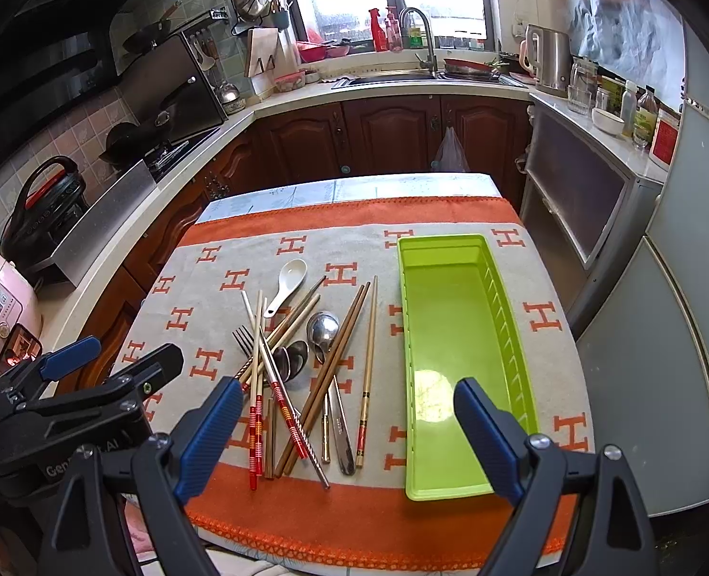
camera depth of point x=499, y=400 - 10.1 inches
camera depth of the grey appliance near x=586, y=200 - 23.3 inches
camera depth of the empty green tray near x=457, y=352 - 11.9 inches
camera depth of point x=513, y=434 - 2.9 inches
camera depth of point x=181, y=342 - 14.7 inches
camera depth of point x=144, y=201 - 21.8 inches
